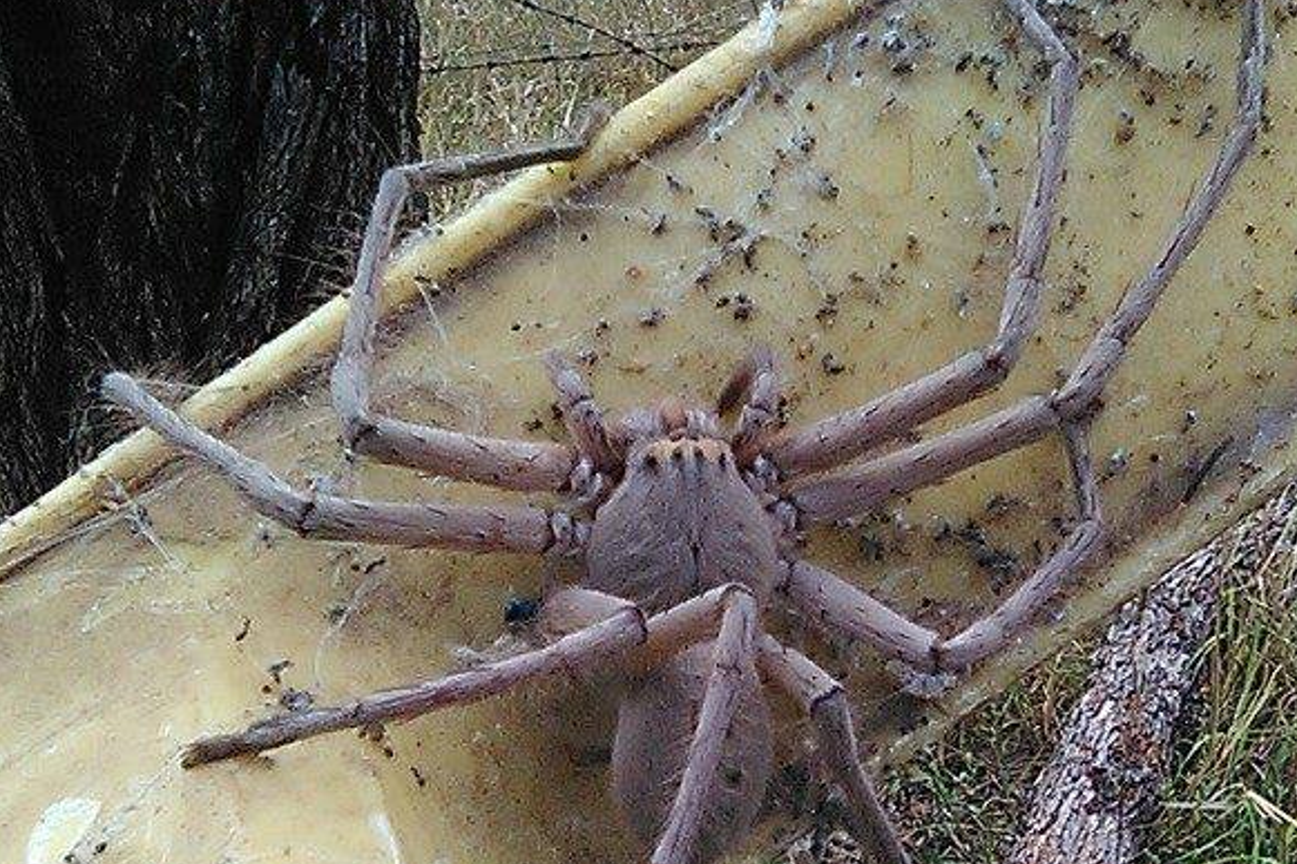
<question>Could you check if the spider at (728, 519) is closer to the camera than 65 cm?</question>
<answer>yep</answer>
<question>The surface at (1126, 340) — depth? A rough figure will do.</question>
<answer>41 cm</answer>
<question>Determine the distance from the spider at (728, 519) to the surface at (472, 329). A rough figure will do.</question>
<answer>4 cm</answer>
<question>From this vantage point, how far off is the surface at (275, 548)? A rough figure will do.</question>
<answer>39 cm</answer>
